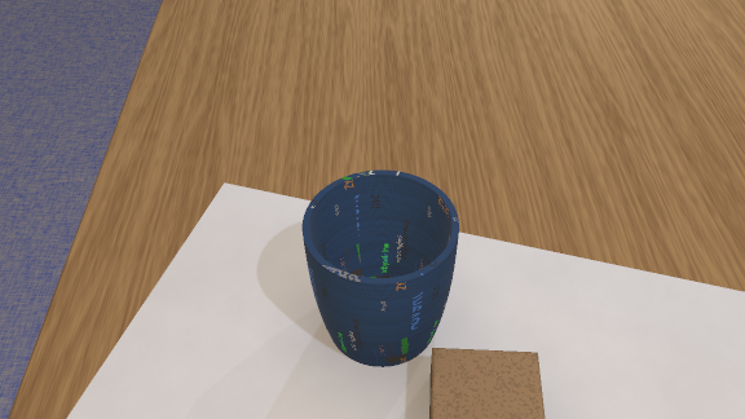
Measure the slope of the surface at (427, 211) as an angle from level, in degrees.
89

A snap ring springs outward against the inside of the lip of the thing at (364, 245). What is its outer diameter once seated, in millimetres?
63

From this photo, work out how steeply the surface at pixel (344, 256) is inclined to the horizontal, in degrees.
83

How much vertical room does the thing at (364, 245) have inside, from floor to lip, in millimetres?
68

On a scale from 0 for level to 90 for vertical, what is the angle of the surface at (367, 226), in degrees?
86

